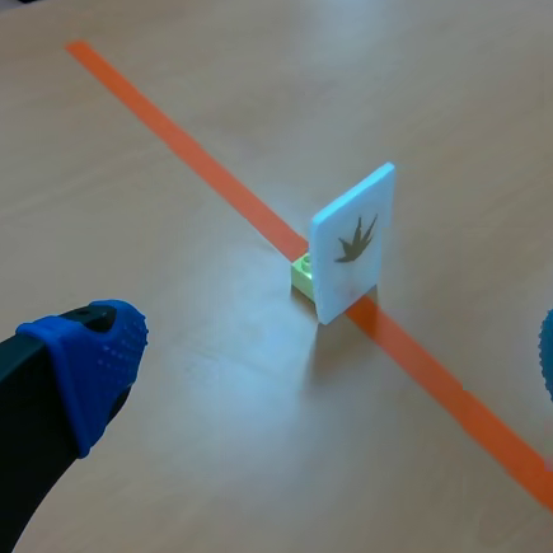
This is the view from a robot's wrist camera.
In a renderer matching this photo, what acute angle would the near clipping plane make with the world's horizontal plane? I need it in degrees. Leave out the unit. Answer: 35
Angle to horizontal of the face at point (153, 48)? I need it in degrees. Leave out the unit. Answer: 0
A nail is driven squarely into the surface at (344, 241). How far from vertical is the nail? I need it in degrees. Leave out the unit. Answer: 82
